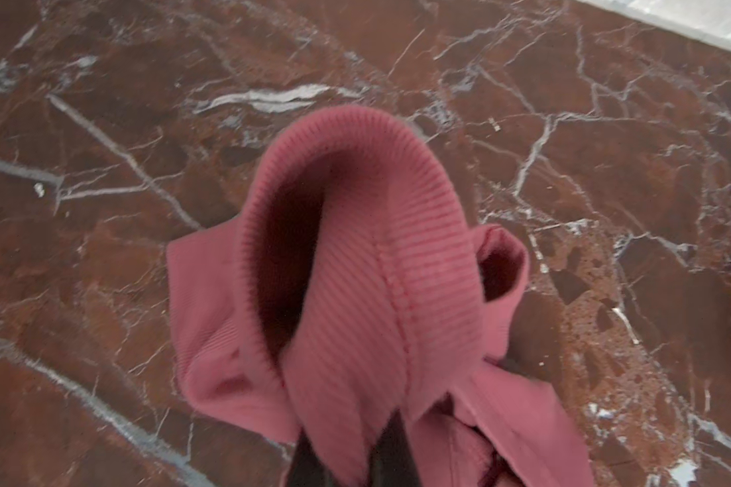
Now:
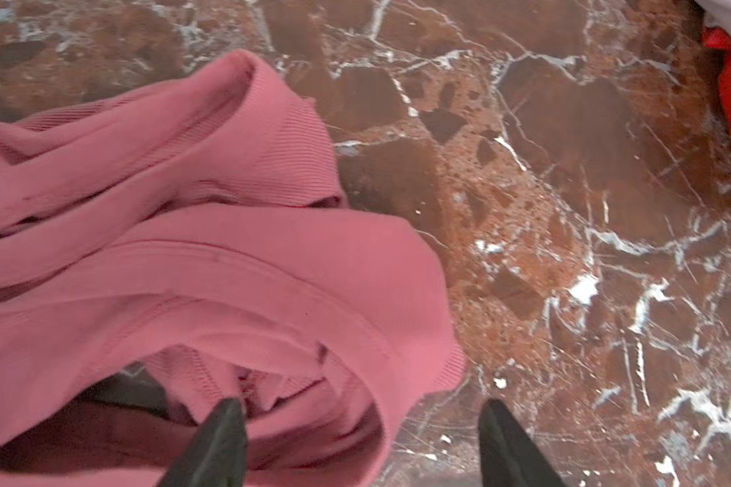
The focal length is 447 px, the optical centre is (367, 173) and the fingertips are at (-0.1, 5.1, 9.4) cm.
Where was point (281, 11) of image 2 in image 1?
[444, 157]
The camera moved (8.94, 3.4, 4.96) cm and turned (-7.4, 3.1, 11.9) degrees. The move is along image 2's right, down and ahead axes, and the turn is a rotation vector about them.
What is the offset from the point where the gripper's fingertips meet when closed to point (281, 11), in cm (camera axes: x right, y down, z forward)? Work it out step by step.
Same point in image 1: (444, 157)
Lens distortion: small
Corrected for the turn = (444, 157) rotated by (7.4, -3.1, -11.9) degrees = (409, 86)
Shift in x = 409 - 281 = 128 px
Pixels from centre = 409 - 367 = 42 px
Depth = (focal length · move right - pixels from centre · move ahead) / shift = (447 · 8.94 - 42 · 4.96) / 128 = (3996.18 - 208.32) / 128 = 3787.86 / 128 = 29.6 cm
Right of the camera ≈ -5.7 cm
Down from the camera ≈ -10.0 cm
Offset = (right, down, depth) - fingertips = (-5.7, -10.0, 29.6) - (-0.1, 5.1, 9.4) = (-5.6, -15.1, 20.2) cm
Would closing now pinch that exact spot? no
